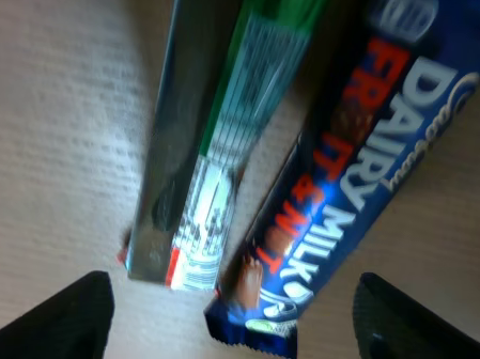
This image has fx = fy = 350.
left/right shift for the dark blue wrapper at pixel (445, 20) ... Right 4 centimetres.
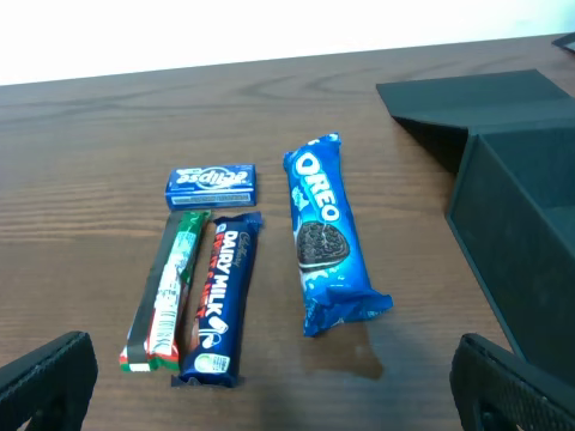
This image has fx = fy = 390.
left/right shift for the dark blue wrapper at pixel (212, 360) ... Left 3 centimetres.
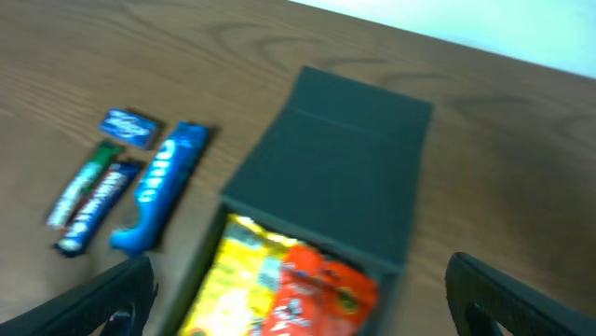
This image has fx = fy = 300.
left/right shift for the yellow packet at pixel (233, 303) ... Left 7 centimetres.
